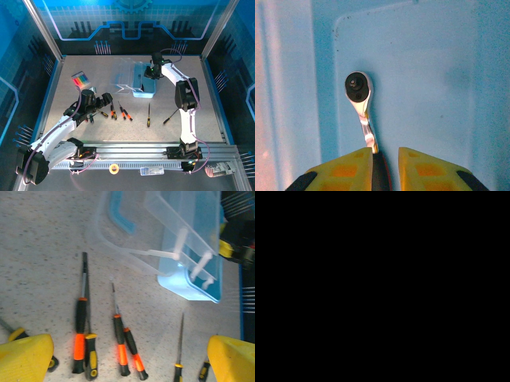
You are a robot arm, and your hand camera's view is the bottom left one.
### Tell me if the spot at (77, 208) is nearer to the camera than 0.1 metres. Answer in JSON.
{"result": false}

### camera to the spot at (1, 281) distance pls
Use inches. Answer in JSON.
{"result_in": 6.4}

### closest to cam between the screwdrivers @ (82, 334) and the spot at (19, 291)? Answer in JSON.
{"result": "spot at (19, 291)"}

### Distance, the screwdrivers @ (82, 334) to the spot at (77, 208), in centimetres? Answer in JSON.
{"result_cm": 17.8}

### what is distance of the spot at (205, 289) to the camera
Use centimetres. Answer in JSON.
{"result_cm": 31.3}

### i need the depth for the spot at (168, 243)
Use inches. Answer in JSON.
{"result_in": 13.4}

